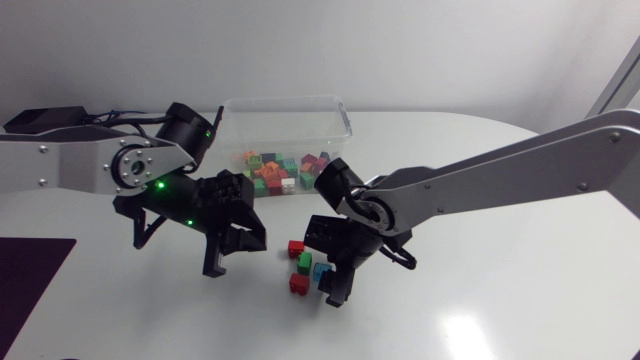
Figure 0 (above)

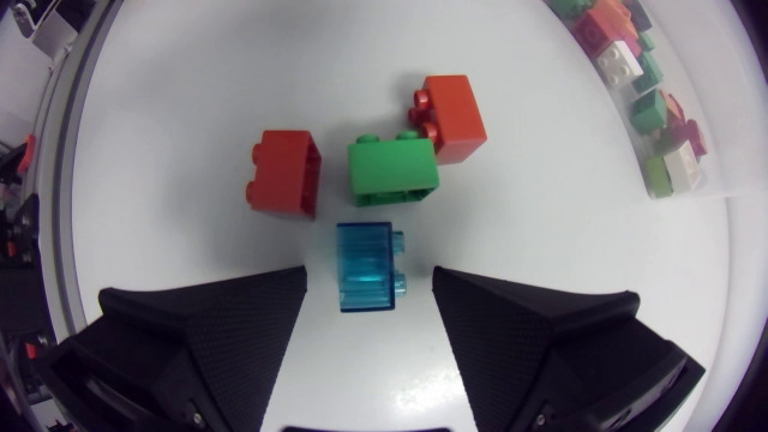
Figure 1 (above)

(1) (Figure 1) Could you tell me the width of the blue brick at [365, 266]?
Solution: About 2.0 cm.
